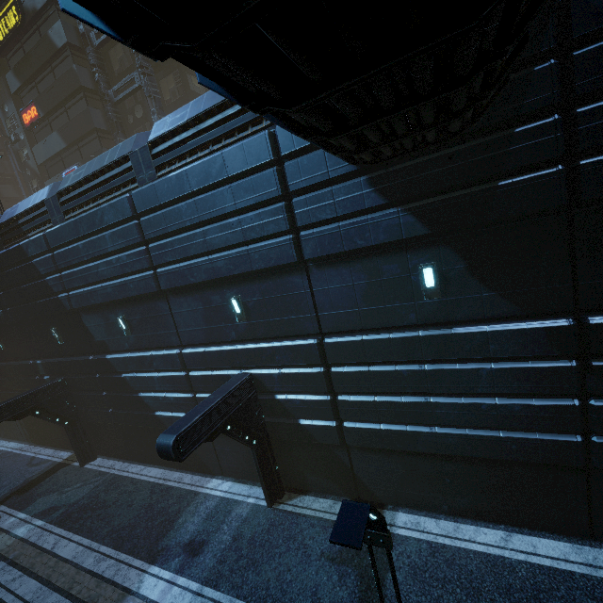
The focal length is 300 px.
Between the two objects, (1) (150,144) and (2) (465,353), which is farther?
(1) (150,144)

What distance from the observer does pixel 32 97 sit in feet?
85.0

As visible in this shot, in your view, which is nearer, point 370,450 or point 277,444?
point 370,450

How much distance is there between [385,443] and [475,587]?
3554 millimetres

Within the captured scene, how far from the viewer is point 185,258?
10406mm

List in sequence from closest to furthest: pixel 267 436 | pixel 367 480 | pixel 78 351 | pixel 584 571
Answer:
pixel 584 571 < pixel 367 480 < pixel 267 436 < pixel 78 351

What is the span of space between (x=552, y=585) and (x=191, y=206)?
13.6 m

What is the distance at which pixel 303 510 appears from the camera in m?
10.4

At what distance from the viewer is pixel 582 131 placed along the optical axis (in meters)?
5.58

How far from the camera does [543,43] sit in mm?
5496

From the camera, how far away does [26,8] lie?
23.1m

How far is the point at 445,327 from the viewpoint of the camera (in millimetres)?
7656

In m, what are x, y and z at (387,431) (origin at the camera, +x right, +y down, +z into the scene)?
(2.53, 3.81, 8.86)

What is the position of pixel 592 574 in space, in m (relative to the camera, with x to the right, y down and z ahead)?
(6.68, 6.27, 6.93)

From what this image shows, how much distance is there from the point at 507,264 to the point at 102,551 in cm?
1563

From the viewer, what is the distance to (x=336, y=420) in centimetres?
969

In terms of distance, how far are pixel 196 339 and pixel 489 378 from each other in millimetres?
9507

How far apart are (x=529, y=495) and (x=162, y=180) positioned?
14.0 m

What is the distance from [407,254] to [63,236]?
13.9 m

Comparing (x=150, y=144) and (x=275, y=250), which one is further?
(x=150, y=144)

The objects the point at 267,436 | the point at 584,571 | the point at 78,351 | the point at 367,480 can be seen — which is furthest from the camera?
the point at 78,351

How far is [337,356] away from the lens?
8898 millimetres

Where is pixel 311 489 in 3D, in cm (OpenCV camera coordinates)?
(36, 686, 1101)
